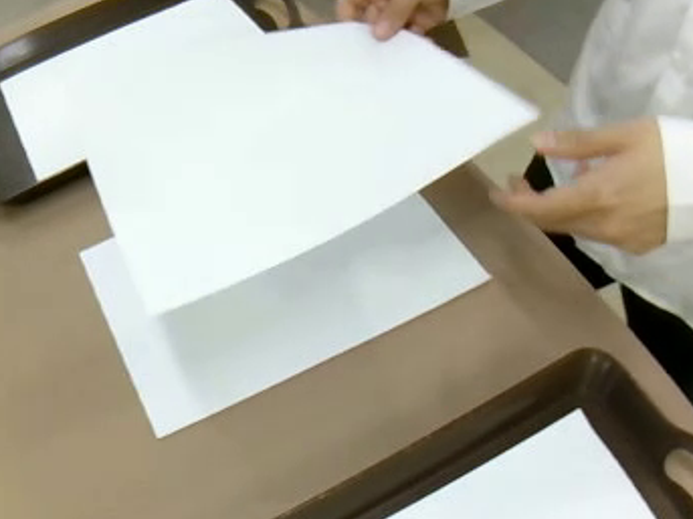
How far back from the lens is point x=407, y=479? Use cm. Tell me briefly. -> Around 47.9 centimeters.
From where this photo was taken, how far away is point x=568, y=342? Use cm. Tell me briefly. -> 55.3 centimeters or so.
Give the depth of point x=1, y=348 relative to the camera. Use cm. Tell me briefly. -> I'd say 57.0 centimeters.
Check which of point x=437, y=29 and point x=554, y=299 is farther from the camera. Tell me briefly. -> Point x=437, y=29 is further away.
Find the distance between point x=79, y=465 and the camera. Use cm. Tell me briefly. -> 50.2 centimeters or so.
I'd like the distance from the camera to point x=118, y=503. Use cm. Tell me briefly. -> Maybe 48.4 centimeters.
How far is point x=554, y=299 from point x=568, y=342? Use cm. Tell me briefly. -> 4.1 centimeters
